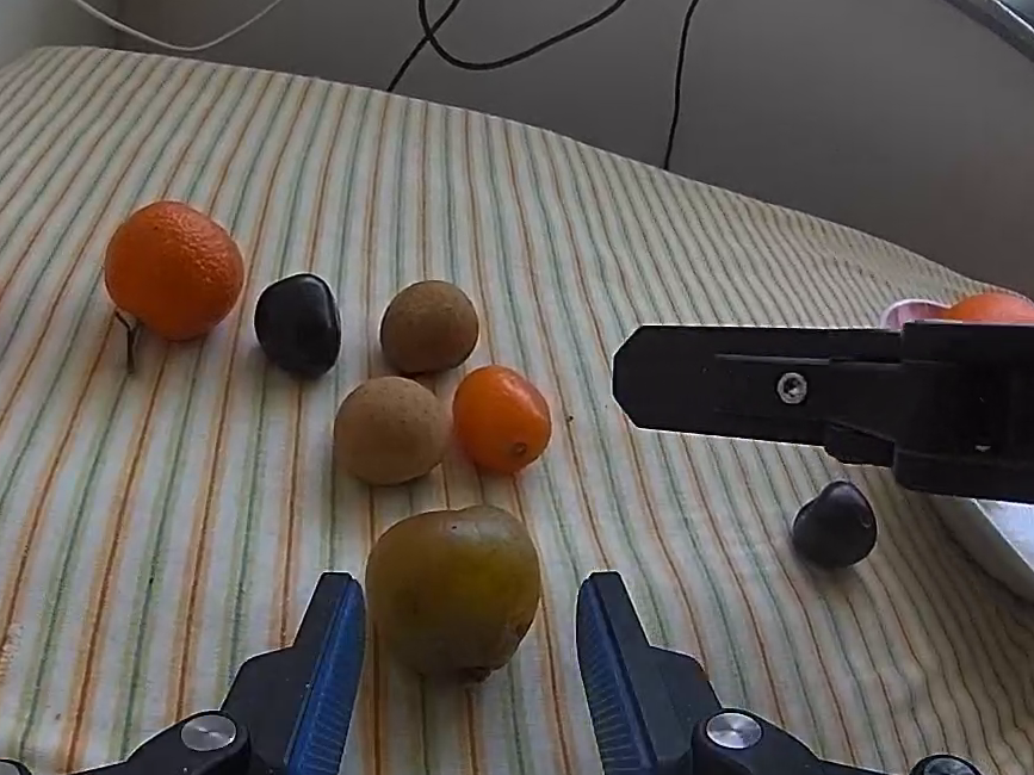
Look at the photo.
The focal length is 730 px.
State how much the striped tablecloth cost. Can't tell from the photo.
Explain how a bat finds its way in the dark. Most bats make high-pitched sounds and listen for the echoes.
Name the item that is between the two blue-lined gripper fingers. A greenish-brown fruit.
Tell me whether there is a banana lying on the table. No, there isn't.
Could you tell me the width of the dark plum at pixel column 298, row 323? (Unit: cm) 2.2 cm
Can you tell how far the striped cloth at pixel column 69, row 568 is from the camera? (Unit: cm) 12.8 cm
